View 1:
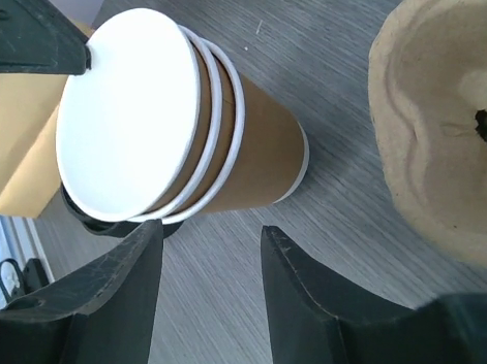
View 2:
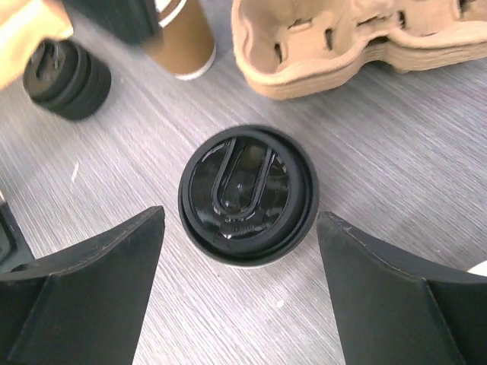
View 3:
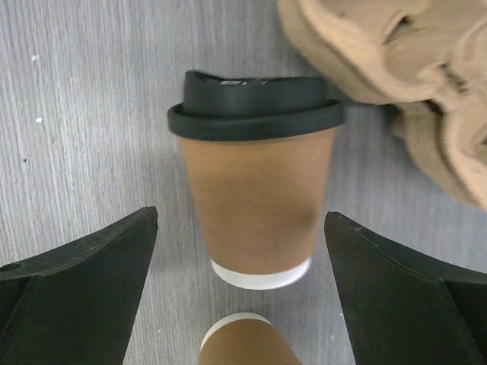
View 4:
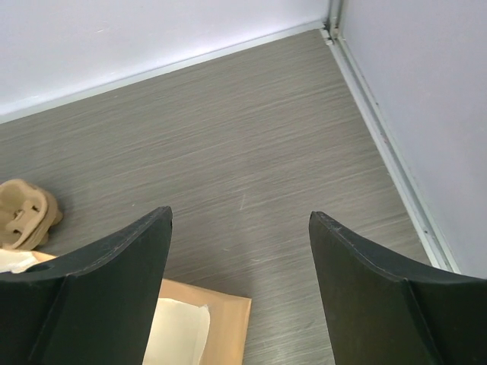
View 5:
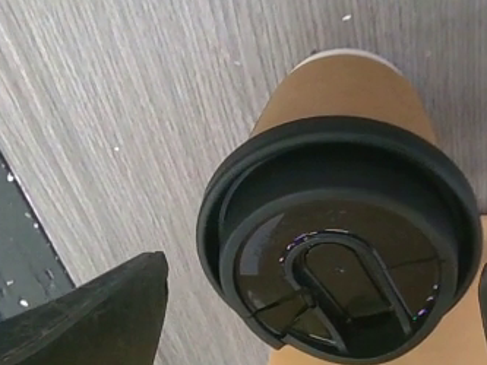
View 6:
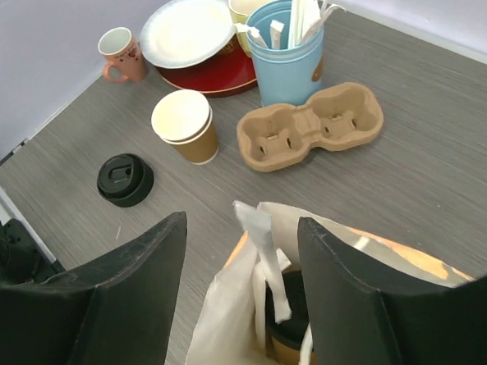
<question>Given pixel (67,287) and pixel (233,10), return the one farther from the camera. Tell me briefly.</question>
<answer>Pixel (233,10) lies farther out.</answer>
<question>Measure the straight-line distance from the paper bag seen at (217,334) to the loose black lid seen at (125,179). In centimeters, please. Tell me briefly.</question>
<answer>Just about 37.6 cm.</answer>
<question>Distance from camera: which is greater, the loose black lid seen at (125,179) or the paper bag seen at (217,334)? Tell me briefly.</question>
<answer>That's the loose black lid.</answer>
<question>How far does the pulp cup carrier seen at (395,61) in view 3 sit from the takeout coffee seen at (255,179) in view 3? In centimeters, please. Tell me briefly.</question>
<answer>roughly 11.7 cm</answer>
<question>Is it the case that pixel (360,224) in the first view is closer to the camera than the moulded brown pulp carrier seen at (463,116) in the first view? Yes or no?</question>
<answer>No</answer>
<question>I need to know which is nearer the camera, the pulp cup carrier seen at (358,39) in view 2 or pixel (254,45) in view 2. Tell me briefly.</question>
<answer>It's the pulp cup carrier seen at (358,39) in view 2.</answer>
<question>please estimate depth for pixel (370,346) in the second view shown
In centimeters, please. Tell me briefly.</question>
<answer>Looks like 8.9 cm.</answer>
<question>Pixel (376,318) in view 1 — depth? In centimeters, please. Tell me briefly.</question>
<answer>Looks like 6.8 cm.</answer>
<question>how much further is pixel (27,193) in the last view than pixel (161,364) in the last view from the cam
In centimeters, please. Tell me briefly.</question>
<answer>Looks like 49.1 cm.</answer>
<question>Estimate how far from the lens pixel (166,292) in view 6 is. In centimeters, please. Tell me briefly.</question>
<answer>The camera is 11.5 cm from pixel (166,292) in view 6.</answer>
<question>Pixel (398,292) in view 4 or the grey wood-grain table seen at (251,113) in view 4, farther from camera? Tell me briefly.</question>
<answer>The farther one is the grey wood-grain table seen at (251,113) in view 4.</answer>
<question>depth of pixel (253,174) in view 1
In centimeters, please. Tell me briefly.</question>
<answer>18.7 cm, roughly.</answer>
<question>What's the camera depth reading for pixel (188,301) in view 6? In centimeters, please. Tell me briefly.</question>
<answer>Depth: 46.0 cm.</answer>
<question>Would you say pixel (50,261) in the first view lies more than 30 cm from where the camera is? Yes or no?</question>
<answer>Yes</answer>
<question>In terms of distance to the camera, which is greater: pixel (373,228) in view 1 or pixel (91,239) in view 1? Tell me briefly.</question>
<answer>It would be pixel (91,239) in view 1.</answer>
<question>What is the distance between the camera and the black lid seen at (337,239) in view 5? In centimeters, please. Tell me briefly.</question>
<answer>15.9 cm from the camera.</answer>
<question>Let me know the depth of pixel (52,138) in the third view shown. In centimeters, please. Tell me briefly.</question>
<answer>Its depth is about 17.7 cm.</answer>
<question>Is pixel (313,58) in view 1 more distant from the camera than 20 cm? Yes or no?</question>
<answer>Yes</answer>
